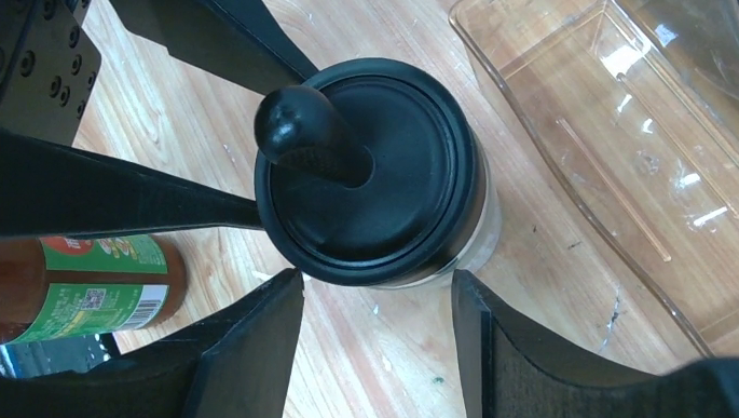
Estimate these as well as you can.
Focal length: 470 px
the surface at (399, 214) distance from lens = 11.1 centimetres
distance camera to the surface at (591, 305) = 19.6 centimetres
closer one (the surface at (313, 135), the surface at (156, 113)) = The surface at (313, 135)
spatial distance the surface at (611, 379) to the surface at (156, 113) = 29.1 centimetres
the surface at (719, 97) observed depth = 19.1 centimetres
farther of the surface at (611, 379) and the surface at (286, 148) = The surface at (286, 148)
